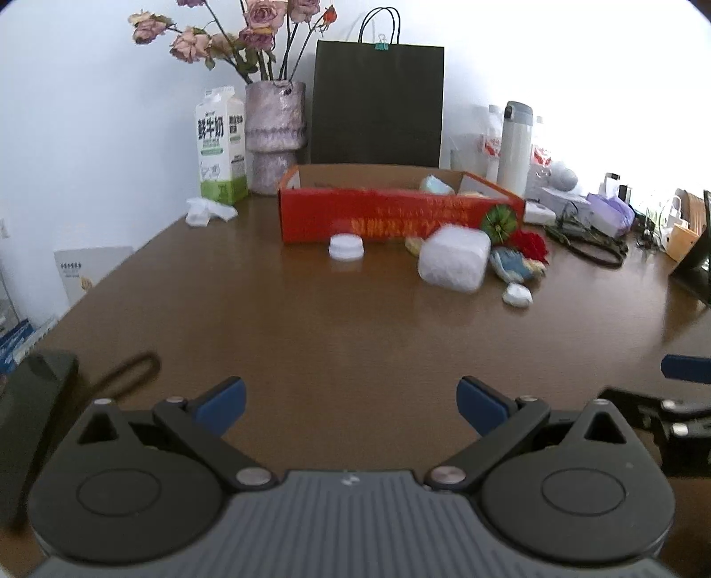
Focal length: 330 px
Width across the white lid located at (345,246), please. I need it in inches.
1.6
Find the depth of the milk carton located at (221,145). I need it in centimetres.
52.9
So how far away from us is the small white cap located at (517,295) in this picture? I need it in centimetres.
29.7
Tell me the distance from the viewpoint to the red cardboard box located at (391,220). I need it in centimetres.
40.0
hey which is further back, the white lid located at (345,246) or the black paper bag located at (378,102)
black paper bag
